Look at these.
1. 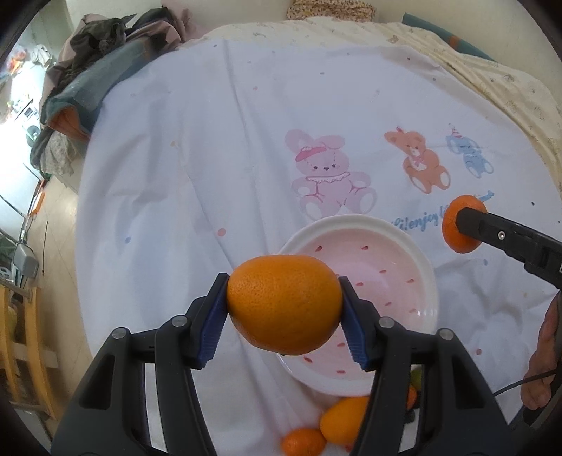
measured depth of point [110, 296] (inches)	7.6
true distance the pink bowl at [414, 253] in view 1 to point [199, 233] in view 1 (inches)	10.1
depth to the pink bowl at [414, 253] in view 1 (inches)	8.7
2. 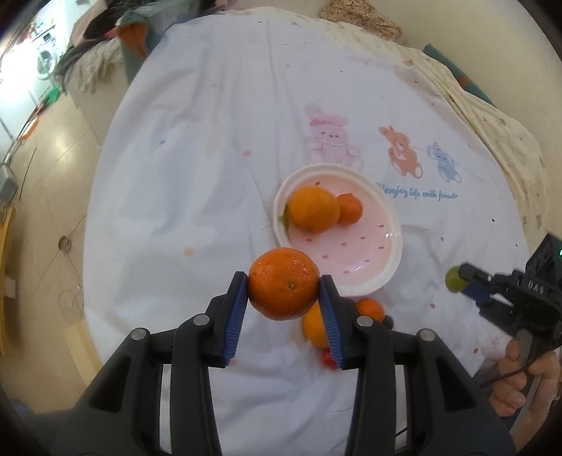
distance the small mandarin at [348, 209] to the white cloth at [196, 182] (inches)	8.1
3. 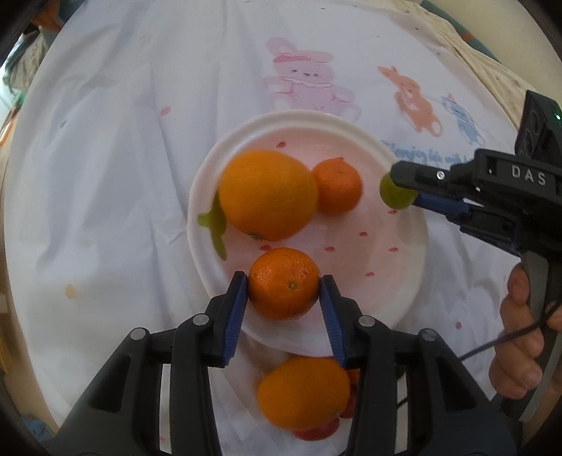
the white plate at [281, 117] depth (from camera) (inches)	6.7
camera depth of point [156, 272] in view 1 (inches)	8.4
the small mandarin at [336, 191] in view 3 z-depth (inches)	6.1
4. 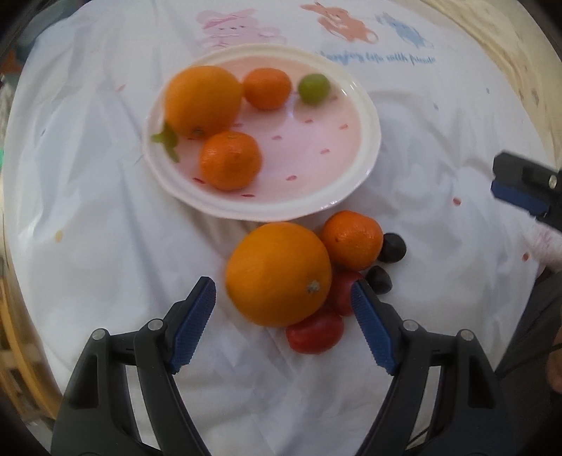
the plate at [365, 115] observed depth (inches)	6.5
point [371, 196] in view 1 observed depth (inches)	10.8
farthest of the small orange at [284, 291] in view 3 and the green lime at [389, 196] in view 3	green lime
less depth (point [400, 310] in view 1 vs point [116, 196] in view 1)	point [400, 310] in view 1
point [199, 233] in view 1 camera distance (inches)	9.4
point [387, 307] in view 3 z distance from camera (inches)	5.8
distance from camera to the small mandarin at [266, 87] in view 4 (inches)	6.0
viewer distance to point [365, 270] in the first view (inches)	9.3
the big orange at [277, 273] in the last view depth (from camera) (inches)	4.0
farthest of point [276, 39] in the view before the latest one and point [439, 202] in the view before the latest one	point [276, 39] in the view before the latest one
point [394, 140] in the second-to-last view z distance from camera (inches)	8.4
